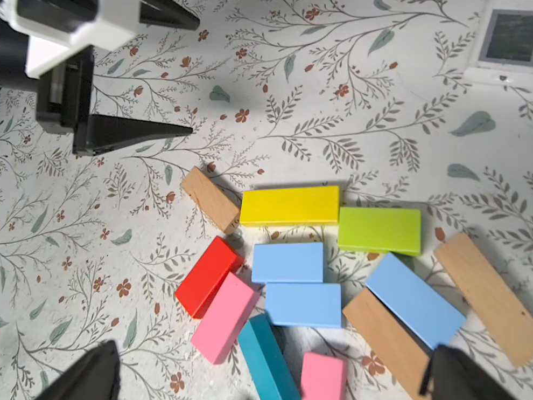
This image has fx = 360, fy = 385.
To face the pink block near (324, 372) head-on, the hand should translate 3.0cm to the right and 14.4cm down.
Projected onto the approach axis, the distance from the fingertips to the red block near (220, 262) comes to 18.1cm.
Going by the hand-eye camera, the hand must shift toward the white remote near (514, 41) up.
The gap from the gripper tips to the yellow block near (310, 205) is around 20.9cm.
The side-to-side move that centers the gripper on the red block near (220, 262) is 5.2cm to the left.
The along-axis distance from the fingertips to the pink block near (324, 372) works out to 10.0cm.
